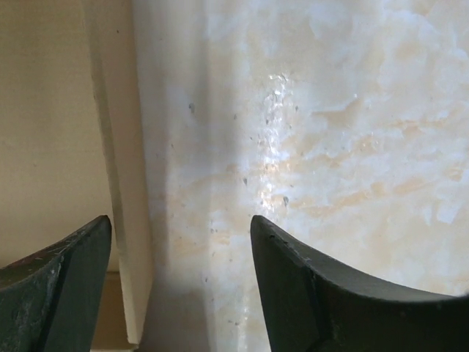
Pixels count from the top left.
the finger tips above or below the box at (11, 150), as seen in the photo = Below.
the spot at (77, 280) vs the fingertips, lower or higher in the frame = Lower.
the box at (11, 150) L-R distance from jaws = Left by 4 inches.
